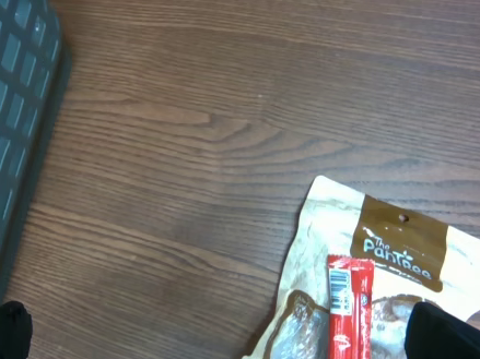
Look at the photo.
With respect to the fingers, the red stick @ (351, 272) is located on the right.
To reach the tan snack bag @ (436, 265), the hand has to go right.
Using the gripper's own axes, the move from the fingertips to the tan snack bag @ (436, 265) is 171 mm to the right, 94 mm down and 149 mm forward.
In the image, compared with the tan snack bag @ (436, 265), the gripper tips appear lower.
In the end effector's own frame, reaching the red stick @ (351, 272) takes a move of 101 mm to the right, 92 mm down and 140 mm forward.
